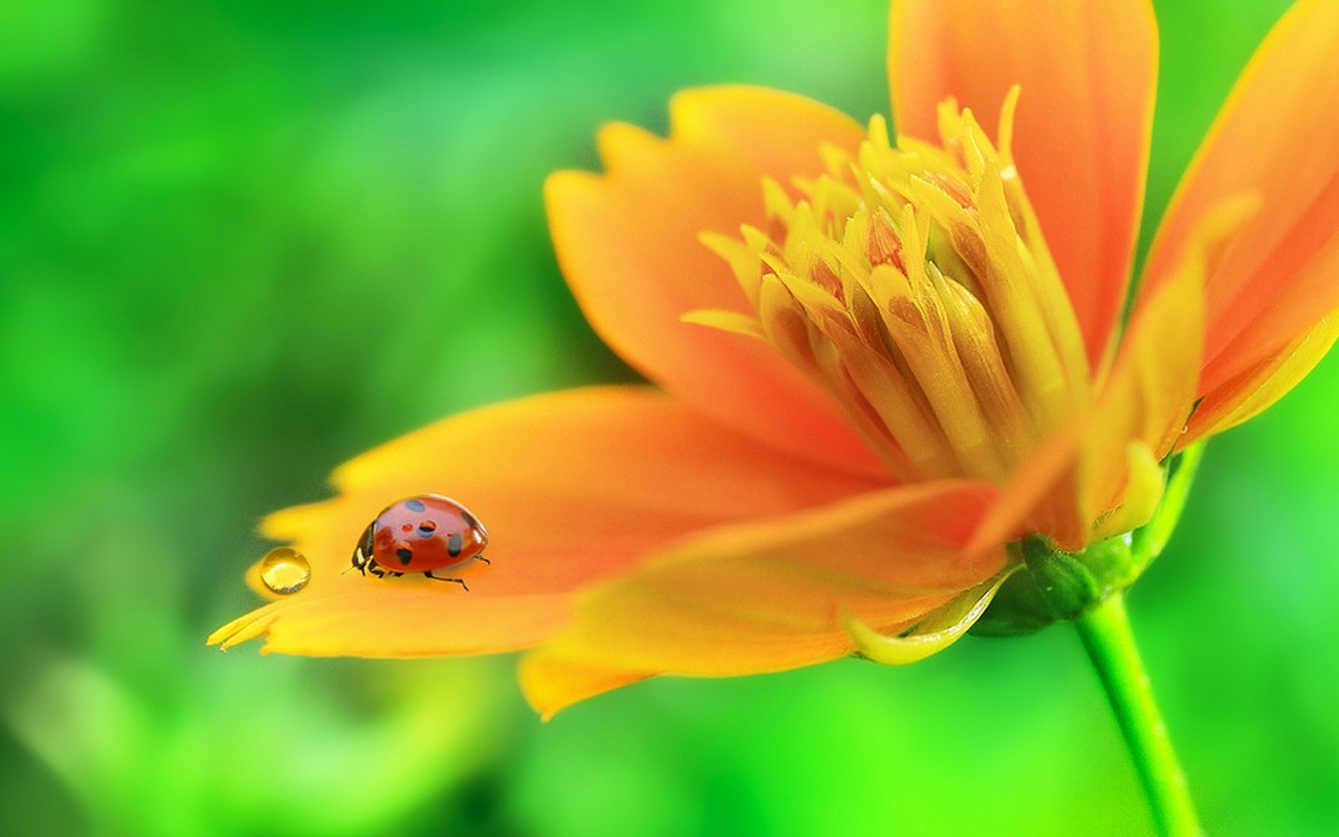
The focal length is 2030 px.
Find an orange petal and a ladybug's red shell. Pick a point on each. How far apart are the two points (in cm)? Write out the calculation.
Orange petal: pixel (530, 511), depth ~ 9.5 cm
Ladybug's red shell: pixel (421, 536), depth ~ 8.5 cm
Gap in the image plane ~ 0.4 cm
Depth gap = 9.5 - 8.5 = 1.0 cm
Straight-line distance = sqrt(gap in the image plane**2 + depth gap**2) = sqrt(0.4**2 + 1.0**2) = 1.1 cm
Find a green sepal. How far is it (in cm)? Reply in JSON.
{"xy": [1088, 567], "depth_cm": 8.2}
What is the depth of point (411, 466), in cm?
9.7
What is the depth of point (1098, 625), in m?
0.08
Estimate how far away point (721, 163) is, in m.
0.11
